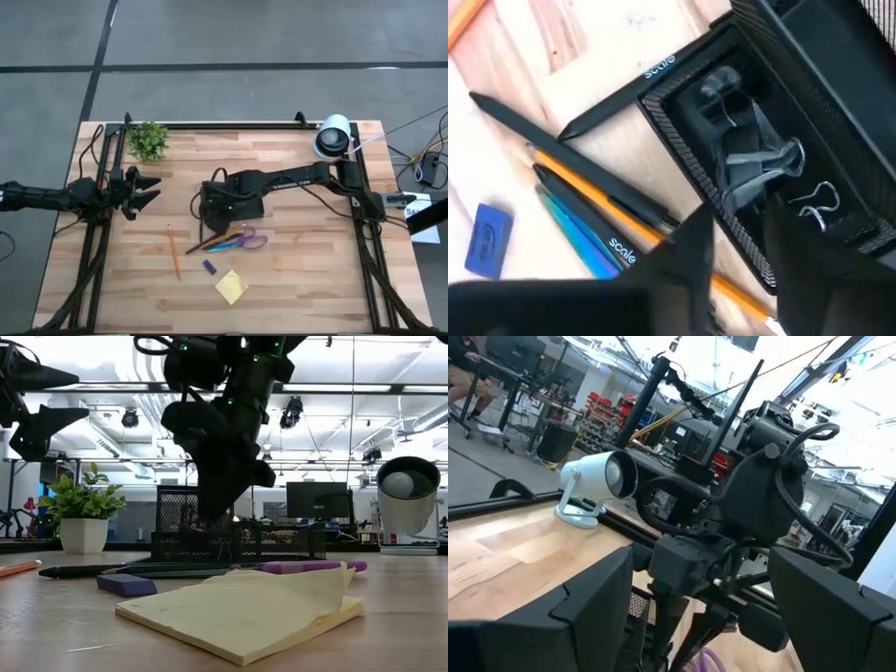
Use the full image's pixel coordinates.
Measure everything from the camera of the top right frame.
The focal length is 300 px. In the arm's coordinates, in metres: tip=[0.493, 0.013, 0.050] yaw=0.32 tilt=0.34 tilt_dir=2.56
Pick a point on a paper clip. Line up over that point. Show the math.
Paper clip: pixel (816, 201)
Going straight down, the gripper lands at: (759, 191)
Gap right in the picture: about 0.030 m
Gap up in the picture: about -0.005 m
Picture right, in the arm's axes = (cos(yaw), sin(yaw)) = (cos(0.32), sin(0.32)) = (0.949, 0.315)
Picture up, in the arm's axes = (-sin(yaw), cos(yaw)) = (-0.315, 0.949)
Move = gap right * picture right + gap up * picture up = 0.030 * (0.949, 0.315) + (-0.005) * (-0.315, 0.949) = (0.030, 0.005) m
New position = tip + move = (0.493, 0.013) + (0.030, 0.005) = (0.523, 0.018) m
Length of the move = sqrt(0.030^2 + 0.005^2) = 0.030 m
Lined up before moving (within 0.02 m)? 0.030 >= 0.02, so no
